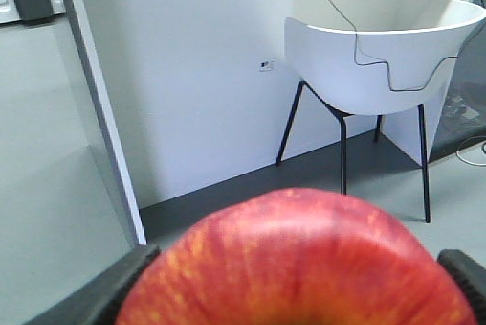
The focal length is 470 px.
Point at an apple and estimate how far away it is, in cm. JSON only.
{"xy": [298, 275], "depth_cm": 8.5}
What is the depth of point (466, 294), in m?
0.10
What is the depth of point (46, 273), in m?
1.51
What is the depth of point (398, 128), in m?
2.03
